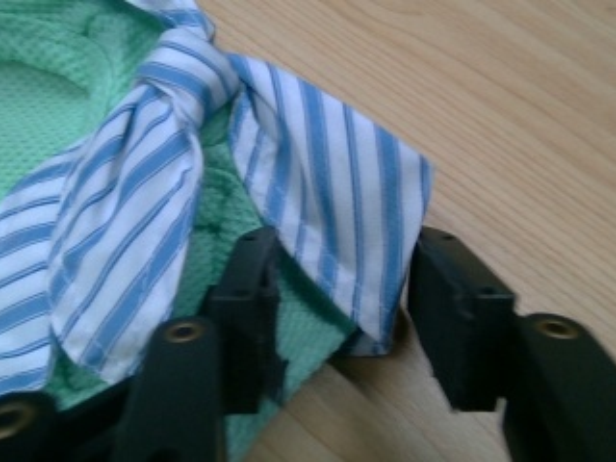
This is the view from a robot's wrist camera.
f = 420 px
[request] Please tell me the depth of the surface at x=399, y=208 as seen from the camera. [cm]
[reply] 9 cm.
[request] How far does the camera sit from the surface at x=68, y=197, in cm?
[reply] 8 cm.
[request] Could you estimate how far the surface at x=239, y=362 is from the camera, in cm?
[reply] 7 cm.
[request] For the log: distance between the surface at x=437, y=131 and the surface at x=68, y=197, in cm?
[reply] 11 cm.
